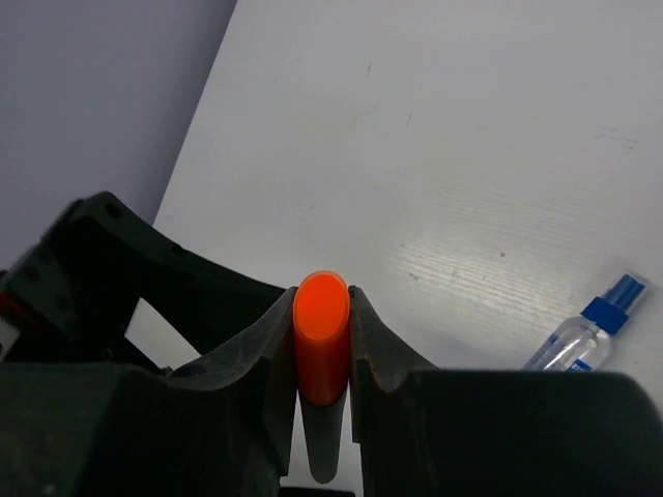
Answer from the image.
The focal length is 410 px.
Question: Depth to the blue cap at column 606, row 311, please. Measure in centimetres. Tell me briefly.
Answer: 25.3cm.

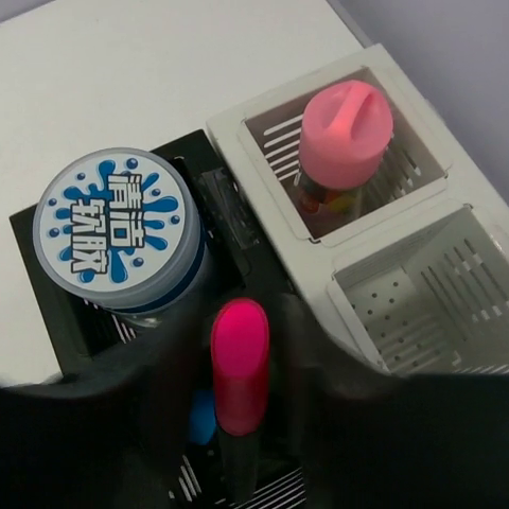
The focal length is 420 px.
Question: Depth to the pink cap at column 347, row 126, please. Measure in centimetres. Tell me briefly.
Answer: 17.8cm.

